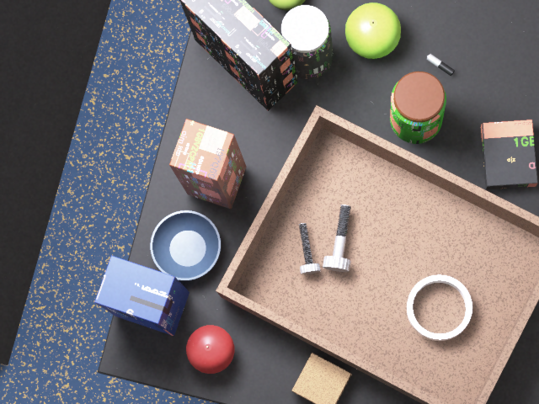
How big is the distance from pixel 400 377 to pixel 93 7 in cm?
110.6

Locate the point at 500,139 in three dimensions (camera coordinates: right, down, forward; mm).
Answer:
(332, -90, 2146)

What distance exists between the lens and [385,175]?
217.1cm

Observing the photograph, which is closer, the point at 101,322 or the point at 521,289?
the point at 521,289

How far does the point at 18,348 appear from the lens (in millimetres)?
2872

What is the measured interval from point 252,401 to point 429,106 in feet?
1.597

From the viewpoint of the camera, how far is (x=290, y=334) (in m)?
2.140

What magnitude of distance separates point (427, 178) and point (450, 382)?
0.293 m

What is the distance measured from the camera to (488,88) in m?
2.188

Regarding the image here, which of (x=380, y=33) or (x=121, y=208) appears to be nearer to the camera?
(x=380, y=33)

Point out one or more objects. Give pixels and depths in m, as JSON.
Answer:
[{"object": "box", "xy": [509, 154], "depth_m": 2.141}]

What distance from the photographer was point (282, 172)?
6.916 ft

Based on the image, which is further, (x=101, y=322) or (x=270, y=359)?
(x=101, y=322)

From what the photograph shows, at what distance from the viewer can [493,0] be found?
221.3 cm

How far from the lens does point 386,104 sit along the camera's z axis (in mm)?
2194

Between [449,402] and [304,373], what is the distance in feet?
0.684

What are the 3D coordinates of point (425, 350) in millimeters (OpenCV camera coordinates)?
(222, 211, 2120)

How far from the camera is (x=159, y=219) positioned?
7.165 feet
